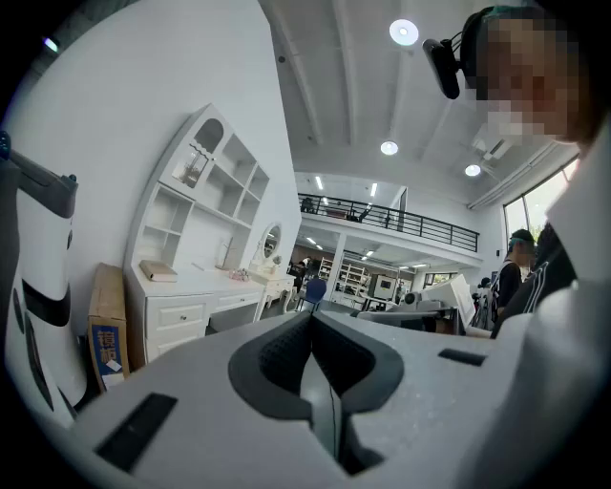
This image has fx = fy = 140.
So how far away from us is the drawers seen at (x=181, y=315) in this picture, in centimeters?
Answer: It's about 55.4 cm away.
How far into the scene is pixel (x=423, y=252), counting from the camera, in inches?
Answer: The camera is 157.6 in from pixel (x=423, y=252).
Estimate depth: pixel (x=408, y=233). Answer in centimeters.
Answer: 408.2 cm, roughly.
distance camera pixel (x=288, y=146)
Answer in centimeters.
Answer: Estimated at 213.6 cm.
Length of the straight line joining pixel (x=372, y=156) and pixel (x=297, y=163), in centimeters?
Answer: ~297.0 cm
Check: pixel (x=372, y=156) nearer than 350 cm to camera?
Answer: no
